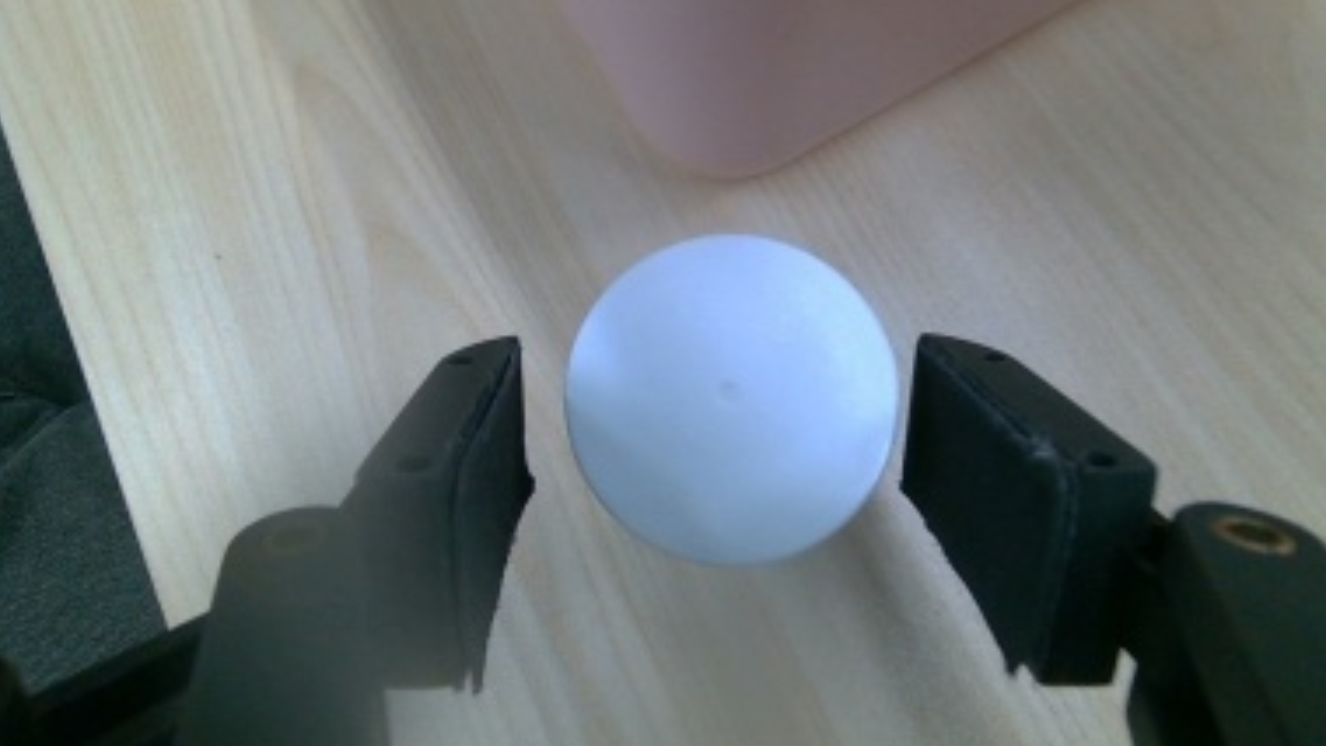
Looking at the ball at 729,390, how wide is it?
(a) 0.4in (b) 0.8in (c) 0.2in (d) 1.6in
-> (d) 1.6in
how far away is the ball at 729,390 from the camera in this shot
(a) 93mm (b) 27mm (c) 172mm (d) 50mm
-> (a) 93mm
